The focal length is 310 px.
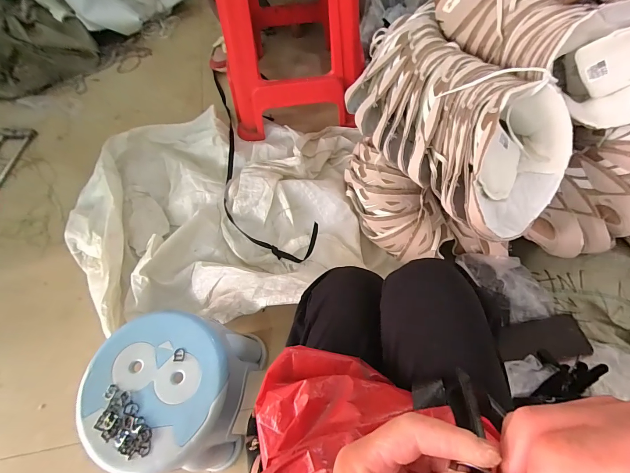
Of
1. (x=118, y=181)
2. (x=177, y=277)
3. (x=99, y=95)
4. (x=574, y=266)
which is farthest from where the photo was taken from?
(x=99, y=95)

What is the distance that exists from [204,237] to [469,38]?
2.275ft

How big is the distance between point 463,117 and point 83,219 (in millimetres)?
894

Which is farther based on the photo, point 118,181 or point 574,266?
point 118,181

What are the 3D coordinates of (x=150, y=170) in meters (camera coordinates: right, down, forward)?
(-0.456, -0.182, 0.867)

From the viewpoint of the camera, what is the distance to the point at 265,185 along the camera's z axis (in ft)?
2.54

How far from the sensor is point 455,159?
0.50m

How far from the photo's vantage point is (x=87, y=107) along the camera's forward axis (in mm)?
1025

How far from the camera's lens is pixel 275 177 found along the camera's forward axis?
2.615 ft

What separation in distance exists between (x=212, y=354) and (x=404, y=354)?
330 mm

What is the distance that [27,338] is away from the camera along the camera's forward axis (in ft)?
2.46

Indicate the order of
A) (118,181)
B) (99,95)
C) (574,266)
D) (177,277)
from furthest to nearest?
(99,95)
(118,181)
(177,277)
(574,266)

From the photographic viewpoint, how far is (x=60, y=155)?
2.827 ft

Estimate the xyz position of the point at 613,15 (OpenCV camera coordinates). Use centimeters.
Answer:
(40.9, -30.3, 42.9)

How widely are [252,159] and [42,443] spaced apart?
31.15 inches

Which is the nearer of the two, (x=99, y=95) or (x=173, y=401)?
(x=173, y=401)

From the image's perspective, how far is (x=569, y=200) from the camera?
541 mm

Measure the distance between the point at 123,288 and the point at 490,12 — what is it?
93.4cm

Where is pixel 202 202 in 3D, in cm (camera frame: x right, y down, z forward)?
(-29.0, -8.8, 80.3)

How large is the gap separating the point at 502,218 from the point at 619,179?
0.26m

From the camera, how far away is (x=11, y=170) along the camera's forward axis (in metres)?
0.90

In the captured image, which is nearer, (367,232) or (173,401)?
(173,401)

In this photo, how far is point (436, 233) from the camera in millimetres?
667
